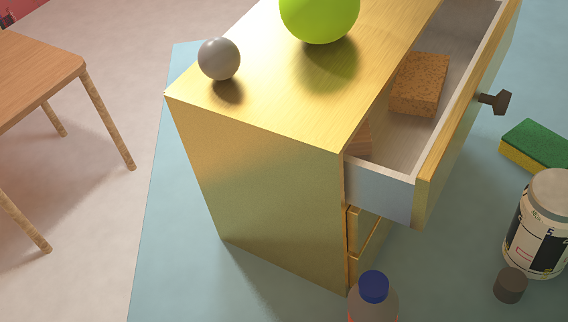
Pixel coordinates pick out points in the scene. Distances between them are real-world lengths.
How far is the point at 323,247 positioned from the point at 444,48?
0.299 meters

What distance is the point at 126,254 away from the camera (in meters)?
1.477

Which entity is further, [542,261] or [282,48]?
[542,261]

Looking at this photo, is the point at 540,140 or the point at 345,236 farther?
the point at 540,140

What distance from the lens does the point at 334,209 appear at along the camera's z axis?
1.555 ft

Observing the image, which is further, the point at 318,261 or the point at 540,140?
the point at 540,140

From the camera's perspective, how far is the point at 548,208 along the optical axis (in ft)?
1.646

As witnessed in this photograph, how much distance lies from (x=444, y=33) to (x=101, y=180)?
4.512ft

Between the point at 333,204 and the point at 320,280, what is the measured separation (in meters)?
0.177

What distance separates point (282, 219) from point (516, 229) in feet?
0.885

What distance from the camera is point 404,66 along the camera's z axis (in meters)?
0.567

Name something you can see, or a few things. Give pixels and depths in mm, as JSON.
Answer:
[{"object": "box", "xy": [419, 84], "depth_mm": 544}, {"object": "bottle", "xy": [372, 299], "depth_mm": 472}, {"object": "ball", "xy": [219, 58], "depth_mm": 465}, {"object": "cylinder", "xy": [510, 285], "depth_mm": 560}]

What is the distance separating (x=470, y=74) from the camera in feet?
1.552

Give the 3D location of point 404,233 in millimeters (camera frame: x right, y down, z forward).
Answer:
(163, 98, 657)

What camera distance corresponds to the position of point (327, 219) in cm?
49.3

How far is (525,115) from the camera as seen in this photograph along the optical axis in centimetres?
77.6

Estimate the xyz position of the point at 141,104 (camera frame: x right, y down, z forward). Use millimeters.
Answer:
(-571, -227, 1952)

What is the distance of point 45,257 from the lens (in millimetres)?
1506
